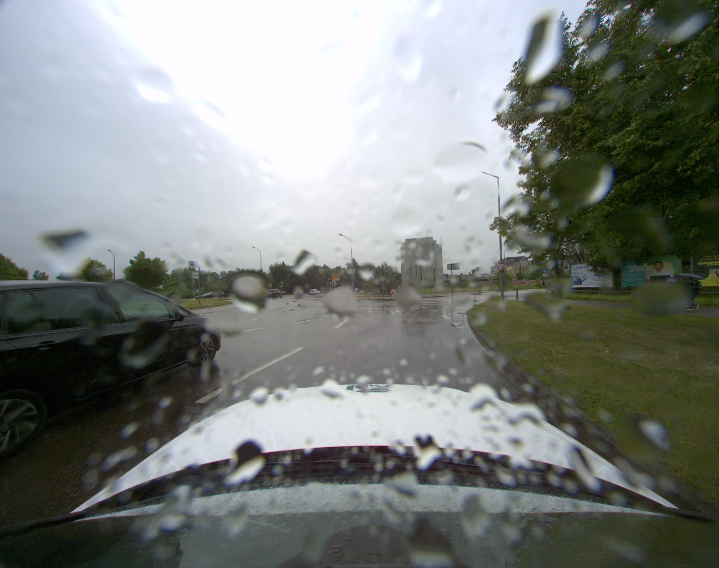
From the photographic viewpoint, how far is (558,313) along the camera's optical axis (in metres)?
12.6

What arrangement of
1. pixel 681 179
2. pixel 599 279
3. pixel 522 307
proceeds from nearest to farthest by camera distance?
pixel 681 179
pixel 522 307
pixel 599 279

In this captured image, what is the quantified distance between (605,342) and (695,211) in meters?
6.05

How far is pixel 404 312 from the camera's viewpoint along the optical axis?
2799cm

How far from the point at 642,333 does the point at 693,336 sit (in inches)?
36.3

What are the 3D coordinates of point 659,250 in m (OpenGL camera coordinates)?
(9.98, 1.08, -9.10)

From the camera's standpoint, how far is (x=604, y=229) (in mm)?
9302

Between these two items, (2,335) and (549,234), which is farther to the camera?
(549,234)

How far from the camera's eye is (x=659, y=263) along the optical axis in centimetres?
2286

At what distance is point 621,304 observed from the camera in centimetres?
1601

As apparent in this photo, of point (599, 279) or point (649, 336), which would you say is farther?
point (599, 279)

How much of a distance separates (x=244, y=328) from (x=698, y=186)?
11331 mm

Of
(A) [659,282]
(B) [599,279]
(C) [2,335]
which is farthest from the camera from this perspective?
(B) [599,279]

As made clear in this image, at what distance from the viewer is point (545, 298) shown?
84.7 ft

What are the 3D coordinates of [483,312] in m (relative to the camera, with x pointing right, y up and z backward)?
(5.62, -1.41, -12.68)

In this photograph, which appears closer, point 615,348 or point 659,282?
point 615,348

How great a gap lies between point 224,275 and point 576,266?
112 feet

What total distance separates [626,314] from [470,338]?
923 centimetres

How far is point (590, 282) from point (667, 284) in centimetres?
554

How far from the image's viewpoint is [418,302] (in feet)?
77.1

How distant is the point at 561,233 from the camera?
13.9 metres

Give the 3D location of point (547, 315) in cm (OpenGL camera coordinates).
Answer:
(823, -146, -1214)

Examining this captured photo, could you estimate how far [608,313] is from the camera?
12238 millimetres
